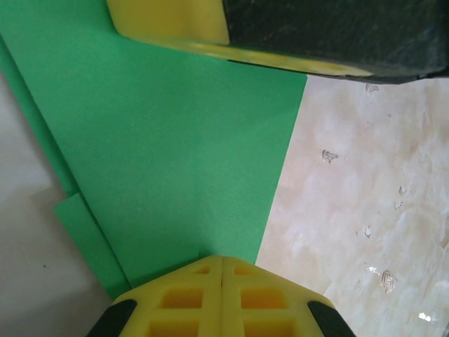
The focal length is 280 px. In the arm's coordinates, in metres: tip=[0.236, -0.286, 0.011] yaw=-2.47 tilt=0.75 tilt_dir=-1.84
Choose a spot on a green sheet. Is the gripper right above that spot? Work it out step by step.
Green sheet: pixel (172, 138)
Where the gripper would land: (218, 269)
Offset right in the picture ≈ -0.018 m
Offset up in the picture ≈ 0.044 m
Picture right, in the arm's axes = (cos(yaw), sin(yaw)) = (cos(-2.47), sin(-2.47)) = (-0.783, -0.622)
Picture up, in the arm's axes = (-sin(yaw), cos(yaw)) = (0.622, -0.783)
Move = offset right × picture right + offset up × picture up = -0.018 × (-0.783, -0.622) + 0.044 × (0.622, -0.783) = (0.041, -0.023) m
New position = tip + move = (0.236, -0.286) + (0.041, -0.023) = (0.277, -0.309) m
Length of the move = √(0.041² + (-0.023)²) = 0.047 m
Lined up (within 0.02 m)? 0.047 ≥ 0.02, so no
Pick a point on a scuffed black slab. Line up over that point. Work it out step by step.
Scuffed black slab: pixel (387, 38)
Where the gripper would land: (218, 269)
Offset right in the picture ≈ -0.018 m, ignoring height (the point only appears right of the landing spot because of the viewpoint)
Offset up in the picture ≈ 0.054 m
Picture right, in the arm's axes = (cos(yaw), sin(yaw)) = (cos(-2.47), sin(-2.47)) = (-0.783, -0.622)
Picture up, in the arm's axes = (-sin(yaw), cos(yaw)) = (0.622, -0.783)
Move = offset right × picture right + offset up × picture up = -0.018 × (-0.783, -0.622) + 0.054 × (0.622, -0.783) = (0.048, -0.031) m
New position = tip + move = (0.236, -0.286) + (0.048, -0.031) = (0.284, -0.317) m
Length of the move = √(0.048² + (-0.031)²) = 0.057 m
Lined up already (within 0.02 m)? 0.057 ≥ 0.02, so no
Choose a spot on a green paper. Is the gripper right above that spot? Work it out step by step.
Green paper: pixel (72, 212)
Where the gripper would land: (218, 269)
Offset right in the picture ≈ -0.045 m
Offset up in the picture ≈ 0.024 m
Picture right, in the arm's axes = (cos(yaw), sin(yaw)) = (cos(-2.47), sin(-2.47)) = (-0.783, -0.622)
Picture up, in the arm's axes = (-sin(yaw), cos(yaw)) = (0.622, -0.783)
Move = offset right × picture right + offset up × picture up = -0.045 × (-0.783, -0.622) + 0.024 × (0.622, -0.783) = (0.050, 0.009) m
New position = tip + move = (0.236, -0.286) + (0.050, 0.009) = (0.286, -0.277) m
Length of the move = √(0.050² + 0.009²) = 0.051 m
Lined up (within 0.02 m)? 0.051 ≥ 0.02, so no
